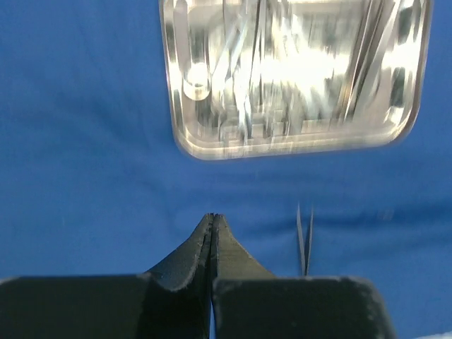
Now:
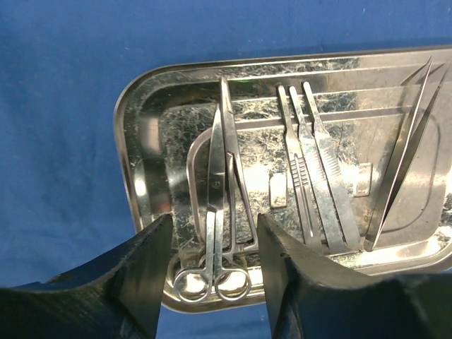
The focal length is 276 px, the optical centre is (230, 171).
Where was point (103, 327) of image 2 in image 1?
on the gripper
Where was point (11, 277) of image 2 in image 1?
[80, 119]
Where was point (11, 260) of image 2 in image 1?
[82, 105]
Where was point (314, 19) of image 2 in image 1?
out of view
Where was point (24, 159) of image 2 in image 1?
[100, 26]
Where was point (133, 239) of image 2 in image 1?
on the gripper
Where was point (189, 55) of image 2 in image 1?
out of view
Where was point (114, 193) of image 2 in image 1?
[157, 57]
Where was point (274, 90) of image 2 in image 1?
out of view
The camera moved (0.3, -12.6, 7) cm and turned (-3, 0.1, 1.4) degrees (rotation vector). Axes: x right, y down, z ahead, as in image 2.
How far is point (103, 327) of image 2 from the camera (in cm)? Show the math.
Match in image 1: it moves with the camera, so can't triangulate
Estimated depth ≈ 6.2 cm
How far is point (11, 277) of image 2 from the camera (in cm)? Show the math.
Match in image 1: (80, 119)
Lens distortion: small
Without the rotation = (80, 119) rotated by (3, -0.1, -1.4) degrees = (76, 108)
Shift in y = 108 - 277 = -169 px
Pixels from centre = 108 - 171 = -63 px
Depth = (focal length · move down - pixels from centre · move ahead) / shift = (276 · (-12.6) - (-63) · 7) / (-169) = (-3477.6 - (-441)) / (-169) = -3036.6 / (-169) = 18.0 cm
